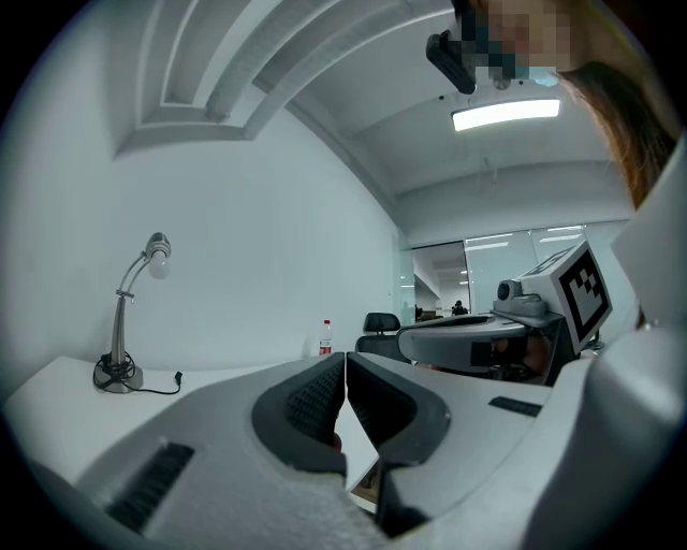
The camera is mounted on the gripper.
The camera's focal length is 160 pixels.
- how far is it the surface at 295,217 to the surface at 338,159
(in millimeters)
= 867
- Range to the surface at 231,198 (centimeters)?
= 60
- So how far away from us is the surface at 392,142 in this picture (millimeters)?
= 1905
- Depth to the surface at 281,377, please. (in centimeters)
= 7
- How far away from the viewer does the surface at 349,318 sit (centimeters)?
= 120
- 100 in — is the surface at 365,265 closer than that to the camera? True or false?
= true
